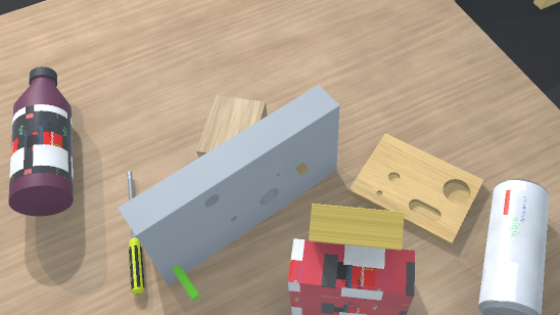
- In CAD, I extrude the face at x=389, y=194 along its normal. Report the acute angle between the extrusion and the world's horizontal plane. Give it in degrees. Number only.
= 90
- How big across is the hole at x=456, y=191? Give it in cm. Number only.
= 2.9
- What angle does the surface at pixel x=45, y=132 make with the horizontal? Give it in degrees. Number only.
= 28
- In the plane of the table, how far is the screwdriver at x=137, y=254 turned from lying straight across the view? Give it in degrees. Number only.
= 78
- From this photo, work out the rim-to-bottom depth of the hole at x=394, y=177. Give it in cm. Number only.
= 0.4
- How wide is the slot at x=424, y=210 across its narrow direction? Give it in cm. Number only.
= 1.5
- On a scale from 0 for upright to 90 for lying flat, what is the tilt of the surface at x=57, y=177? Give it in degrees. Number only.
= 38
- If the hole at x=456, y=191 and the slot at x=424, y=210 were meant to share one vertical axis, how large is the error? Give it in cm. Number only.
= 4.2
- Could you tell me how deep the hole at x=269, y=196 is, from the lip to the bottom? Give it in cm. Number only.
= 0.5
